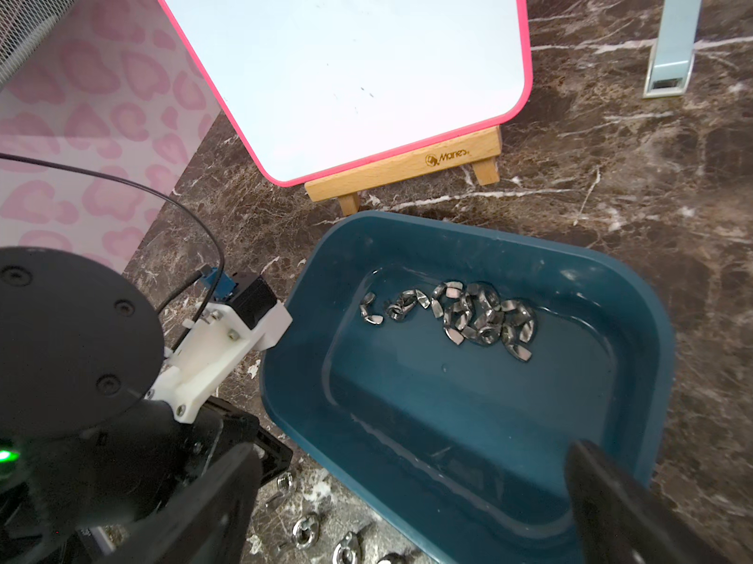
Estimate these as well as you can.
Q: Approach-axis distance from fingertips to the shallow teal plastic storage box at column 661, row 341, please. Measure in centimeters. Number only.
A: 5.7
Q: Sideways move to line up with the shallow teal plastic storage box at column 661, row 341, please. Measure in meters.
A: right: 0.117
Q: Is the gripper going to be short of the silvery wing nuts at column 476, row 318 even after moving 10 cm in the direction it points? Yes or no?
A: yes
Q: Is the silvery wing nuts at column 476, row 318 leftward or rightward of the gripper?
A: right
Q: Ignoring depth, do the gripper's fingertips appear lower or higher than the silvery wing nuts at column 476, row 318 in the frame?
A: lower
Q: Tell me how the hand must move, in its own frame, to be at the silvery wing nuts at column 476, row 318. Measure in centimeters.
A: right: 5.4, then down: 4.9, then forward: 15.3
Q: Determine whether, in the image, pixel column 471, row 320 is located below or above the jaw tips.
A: above
